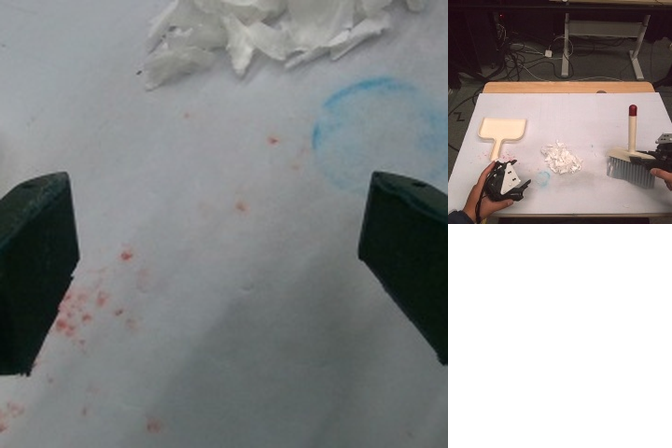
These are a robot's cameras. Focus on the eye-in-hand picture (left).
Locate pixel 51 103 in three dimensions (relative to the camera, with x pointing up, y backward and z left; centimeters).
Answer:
(6.3, -20.5, 9.0)

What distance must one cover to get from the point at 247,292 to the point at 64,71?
0.164 m

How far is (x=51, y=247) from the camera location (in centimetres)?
9.0

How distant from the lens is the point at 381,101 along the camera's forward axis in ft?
0.478

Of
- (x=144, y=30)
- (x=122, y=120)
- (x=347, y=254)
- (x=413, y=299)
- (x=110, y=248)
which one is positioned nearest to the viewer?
(x=413, y=299)

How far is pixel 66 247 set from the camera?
0.325 ft

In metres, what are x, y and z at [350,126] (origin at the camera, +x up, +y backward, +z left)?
(0.034, -0.145, -0.044)

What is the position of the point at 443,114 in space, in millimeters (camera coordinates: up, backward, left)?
(36, -136, -71)

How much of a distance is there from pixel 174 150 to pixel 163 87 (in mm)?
39

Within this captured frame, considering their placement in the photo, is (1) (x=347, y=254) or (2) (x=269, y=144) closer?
(1) (x=347, y=254)

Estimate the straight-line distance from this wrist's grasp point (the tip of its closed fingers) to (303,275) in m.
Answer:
0.038

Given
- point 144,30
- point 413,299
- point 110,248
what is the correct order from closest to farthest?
point 413,299 → point 110,248 → point 144,30

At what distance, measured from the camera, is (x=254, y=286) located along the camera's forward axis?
12.8 cm

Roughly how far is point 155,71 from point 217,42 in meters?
0.032

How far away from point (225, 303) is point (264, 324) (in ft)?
0.046

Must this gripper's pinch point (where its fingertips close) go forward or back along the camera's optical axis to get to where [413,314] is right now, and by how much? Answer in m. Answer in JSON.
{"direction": "back", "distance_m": 0.023}

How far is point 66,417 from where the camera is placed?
12.6 centimetres

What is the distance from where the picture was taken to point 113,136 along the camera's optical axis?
17.9cm

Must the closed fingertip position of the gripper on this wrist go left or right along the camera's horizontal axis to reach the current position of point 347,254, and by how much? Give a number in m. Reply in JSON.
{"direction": "right", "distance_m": 0.039}

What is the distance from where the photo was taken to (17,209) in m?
0.083

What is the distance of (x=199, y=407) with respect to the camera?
11.6 centimetres

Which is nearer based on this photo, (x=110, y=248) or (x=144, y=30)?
(x=110, y=248)

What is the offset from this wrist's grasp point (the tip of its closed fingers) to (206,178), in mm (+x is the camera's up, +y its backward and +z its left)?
(13, -45, 5)

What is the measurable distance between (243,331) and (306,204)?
4.6 centimetres

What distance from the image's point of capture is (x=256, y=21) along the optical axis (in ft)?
0.596

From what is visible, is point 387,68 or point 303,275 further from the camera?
point 387,68

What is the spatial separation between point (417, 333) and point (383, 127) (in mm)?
69
